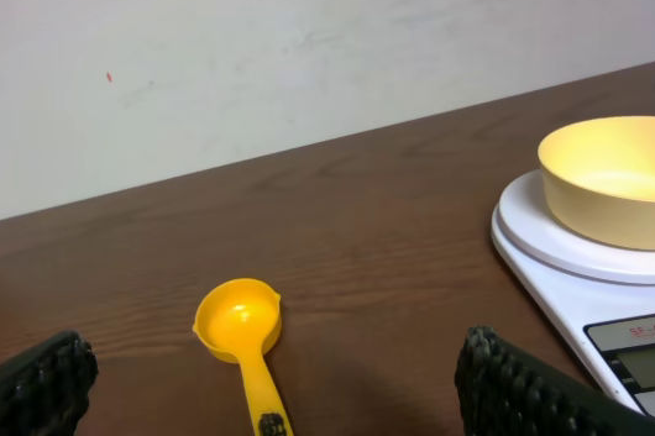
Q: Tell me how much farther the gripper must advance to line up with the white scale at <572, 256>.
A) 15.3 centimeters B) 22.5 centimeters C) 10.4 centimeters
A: A) 15.3 centimeters
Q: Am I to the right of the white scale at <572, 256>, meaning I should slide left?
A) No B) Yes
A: A) No
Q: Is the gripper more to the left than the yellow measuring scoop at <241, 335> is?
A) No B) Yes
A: A) No
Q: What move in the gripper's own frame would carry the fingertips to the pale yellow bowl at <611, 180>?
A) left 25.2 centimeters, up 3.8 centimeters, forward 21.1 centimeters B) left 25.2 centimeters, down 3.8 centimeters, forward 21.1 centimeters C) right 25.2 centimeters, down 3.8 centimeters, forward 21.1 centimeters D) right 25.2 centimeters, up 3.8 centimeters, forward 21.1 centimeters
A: C) right 25.2 centimeters, down 3.8 centimeters, forward 21.1 centimeters
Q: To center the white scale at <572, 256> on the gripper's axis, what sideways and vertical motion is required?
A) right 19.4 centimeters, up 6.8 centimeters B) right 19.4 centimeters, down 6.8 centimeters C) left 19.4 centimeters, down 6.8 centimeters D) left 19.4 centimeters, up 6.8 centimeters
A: B) right 19.4 centimeters, down 6.8 centimeters
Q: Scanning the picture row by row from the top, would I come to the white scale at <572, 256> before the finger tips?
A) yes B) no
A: A) yes
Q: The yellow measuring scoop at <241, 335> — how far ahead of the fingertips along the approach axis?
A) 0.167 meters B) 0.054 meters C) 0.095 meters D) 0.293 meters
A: A) 0.167 meters
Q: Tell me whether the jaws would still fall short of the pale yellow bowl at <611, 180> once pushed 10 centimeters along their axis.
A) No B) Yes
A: B) Yes
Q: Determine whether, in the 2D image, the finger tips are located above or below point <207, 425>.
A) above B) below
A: A) above
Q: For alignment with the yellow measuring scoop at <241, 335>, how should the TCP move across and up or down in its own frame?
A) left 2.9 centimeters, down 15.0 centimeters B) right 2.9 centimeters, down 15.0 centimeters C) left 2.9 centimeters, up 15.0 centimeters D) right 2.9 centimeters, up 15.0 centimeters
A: A) left 2.9 centimeters, down 15.0 centimeters
